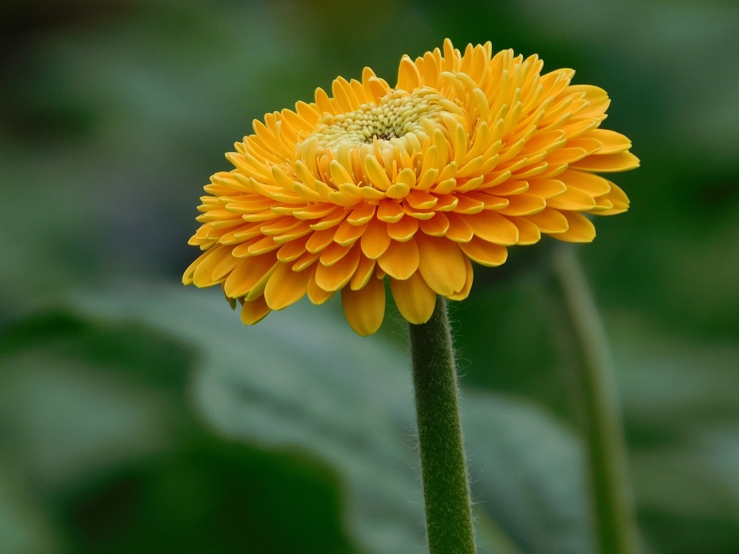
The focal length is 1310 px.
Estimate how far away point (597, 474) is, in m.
0.374
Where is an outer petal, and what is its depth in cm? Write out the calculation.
Location: (441, 264)
Edge pixels: (422, 235), (456, 292)
Span in pixels = sqrt((456 - 422)**2 + (292 - 235)**2) = 66 px
Actual span ~ 1.2 cm
Distance from the camera = focal length * actual span / span in pixels = 1310 * 1.2 / 66 = 23.8 cm
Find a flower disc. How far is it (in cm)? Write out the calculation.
Location: (409, 184)
Edge pixels: (190, 265), (623, 136)
Span in pixels = sqrt((623 - 190)**2 + (265 - 136)**2) = 452 px
Actual span ~ 8.7 cm
Distance from the camera = focal length * actual span / span in pixels = 1310 * 8.7 / 452 = 25.2 cm
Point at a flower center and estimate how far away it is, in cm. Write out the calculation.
Location: (380, 122)
Edge pixels: (298, 147), (443, 107)
Span in pixels = sqrt((443 - 298)**2 + (147 - 107)**2) = 150 px
Actual span ~ 3.2 cm
Distance from the camera = focal length * actual span / span in pixels = 1310 * 3.2 / 150 = 27.9 cm
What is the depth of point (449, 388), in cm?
24.9
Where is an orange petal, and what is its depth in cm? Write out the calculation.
Location: (607, 163)
Edge pixels: (570, 165), (638, 160)
Span in pixels = sqrt((638 - 570)**2 + (165 - 160)**2) = 68 px
Actual span ~ 1.4 cm
Distance from the camera = focal length * actual span / span in pixels = 1310 * 1.4 / 68 = 27.0 cm
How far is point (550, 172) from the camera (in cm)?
24.7
